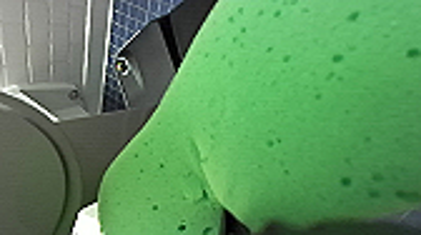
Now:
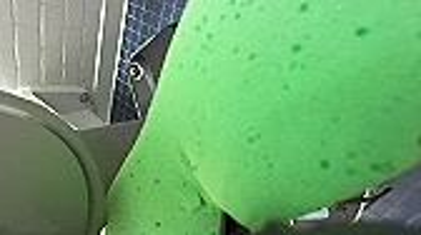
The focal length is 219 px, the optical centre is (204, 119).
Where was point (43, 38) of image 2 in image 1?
[29, 36]
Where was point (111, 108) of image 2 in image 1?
[101, 103]
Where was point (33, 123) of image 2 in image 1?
[15, 113]
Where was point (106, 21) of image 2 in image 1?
[93, 16]
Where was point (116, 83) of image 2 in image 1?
[105, 78]
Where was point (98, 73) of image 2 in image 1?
[87, 69]
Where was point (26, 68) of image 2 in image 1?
[13, 66]
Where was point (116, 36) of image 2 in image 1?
[104, 31]
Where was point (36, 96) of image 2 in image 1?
[24, 93]
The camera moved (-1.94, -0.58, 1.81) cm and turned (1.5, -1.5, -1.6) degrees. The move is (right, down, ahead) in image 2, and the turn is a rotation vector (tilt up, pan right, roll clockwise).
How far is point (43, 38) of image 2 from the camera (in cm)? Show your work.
Same point in image 1: (29, 36)
Lens distortion: small
Corrected for the turn = (29, 36) rotated by (-1.5, 1.5, 1.6) degrees = (42, 39)
Parallax in x = 42 - 43 = -1 px, too small to triangulate
Estimated depth ≈ 93.3 cm
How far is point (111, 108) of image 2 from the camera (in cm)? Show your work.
Same point in image 1: (101, 103)
Lens distortion: small
Corrected for the turn = (101, 103) rotated by (-1.5, 1.5, 1.6) degrees = (108, 106)
Parallax in x = 108 - 111 = -3 px, too small to triangulate
Estimated depth ≈ 121.9 cm
